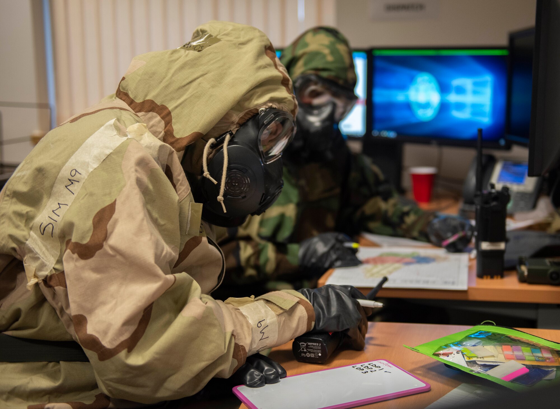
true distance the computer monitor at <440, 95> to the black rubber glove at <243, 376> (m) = 1.66
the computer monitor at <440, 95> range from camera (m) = 2.70
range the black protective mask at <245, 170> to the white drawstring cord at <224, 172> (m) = 0.06
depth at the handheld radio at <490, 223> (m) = 1.73
